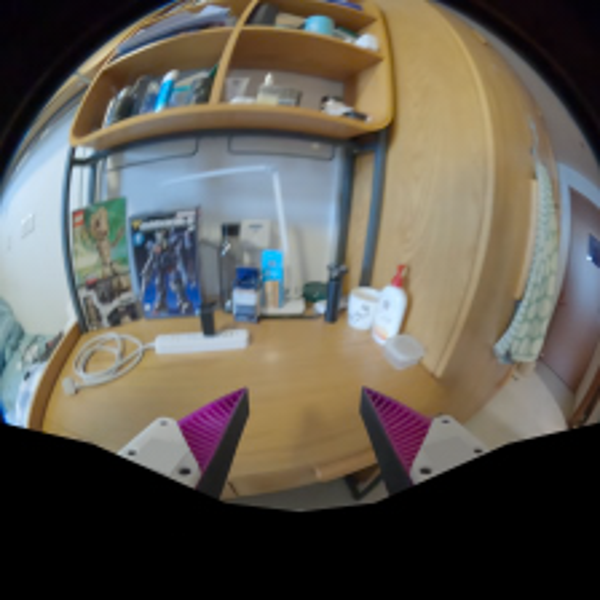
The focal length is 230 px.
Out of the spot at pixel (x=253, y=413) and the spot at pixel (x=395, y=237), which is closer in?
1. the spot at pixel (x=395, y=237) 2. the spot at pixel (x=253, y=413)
2.
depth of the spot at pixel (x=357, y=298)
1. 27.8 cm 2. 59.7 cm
2.
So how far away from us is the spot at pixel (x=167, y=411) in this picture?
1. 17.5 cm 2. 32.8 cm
2.
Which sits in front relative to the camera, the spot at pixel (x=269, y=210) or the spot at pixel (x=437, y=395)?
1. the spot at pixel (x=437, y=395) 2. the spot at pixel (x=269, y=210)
1.
